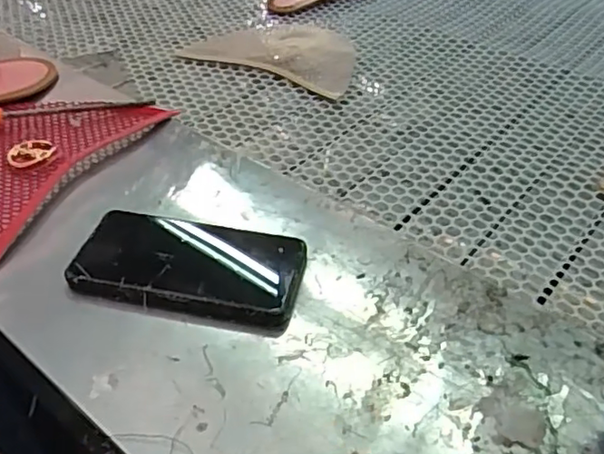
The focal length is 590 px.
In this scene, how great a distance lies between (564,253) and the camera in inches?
19.28

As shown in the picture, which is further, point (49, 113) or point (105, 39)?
point (105, 39)

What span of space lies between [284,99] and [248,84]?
0.191 feet

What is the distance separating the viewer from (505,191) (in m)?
0.549

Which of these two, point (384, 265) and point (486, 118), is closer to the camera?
point (384, 265)

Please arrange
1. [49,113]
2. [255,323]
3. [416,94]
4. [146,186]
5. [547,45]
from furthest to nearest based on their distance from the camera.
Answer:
[547,45] → [416,94] → [49,113] → [146,186] → [255,323]

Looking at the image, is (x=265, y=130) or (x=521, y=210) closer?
(x=521, y=210)

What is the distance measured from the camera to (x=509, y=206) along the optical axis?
532 millimetres

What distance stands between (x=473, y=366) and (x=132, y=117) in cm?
39.8

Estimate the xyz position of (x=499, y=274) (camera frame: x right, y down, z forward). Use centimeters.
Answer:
(15.3, 3.7, 45.8)

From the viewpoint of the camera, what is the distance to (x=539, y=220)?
20.46 inches

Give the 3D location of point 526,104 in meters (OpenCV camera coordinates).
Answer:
(0.253, -0.137, 0.665)

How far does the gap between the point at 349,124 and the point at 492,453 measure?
1.272ft

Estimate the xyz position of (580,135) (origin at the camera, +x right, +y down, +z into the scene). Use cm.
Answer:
(29.2, -9.5, 61.9)

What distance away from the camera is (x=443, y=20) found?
2.763 ft

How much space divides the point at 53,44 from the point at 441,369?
0.668 m

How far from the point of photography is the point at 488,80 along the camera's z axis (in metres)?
0.710

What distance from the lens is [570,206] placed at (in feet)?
1.743

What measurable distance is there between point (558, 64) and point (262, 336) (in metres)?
0.548

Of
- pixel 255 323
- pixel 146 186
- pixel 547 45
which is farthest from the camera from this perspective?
pixel 547 45

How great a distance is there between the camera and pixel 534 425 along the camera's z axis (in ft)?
1.126

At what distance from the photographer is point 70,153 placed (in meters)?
0.534

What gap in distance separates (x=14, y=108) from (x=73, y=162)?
12.8cm
